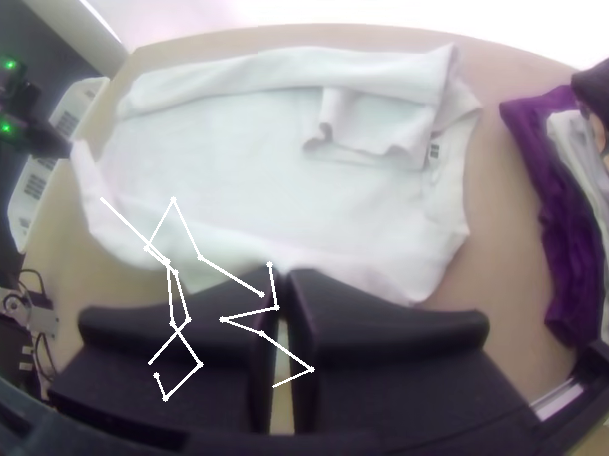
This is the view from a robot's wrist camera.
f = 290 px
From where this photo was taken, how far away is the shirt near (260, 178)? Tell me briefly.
It's about 32.1 cm away.
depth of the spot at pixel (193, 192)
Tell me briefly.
34.6 cm from the camera.
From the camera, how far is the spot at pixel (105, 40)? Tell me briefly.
Approximately 82.1 cm.
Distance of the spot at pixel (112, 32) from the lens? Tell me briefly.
75.5 cm from the camera.
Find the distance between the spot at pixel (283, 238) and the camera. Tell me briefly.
Roughly 29.2 cm.
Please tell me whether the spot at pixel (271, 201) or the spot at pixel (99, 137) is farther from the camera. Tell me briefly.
Probably the spot at pixel (99, 137).
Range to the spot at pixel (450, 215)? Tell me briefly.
Estimated at 24.9 cm.
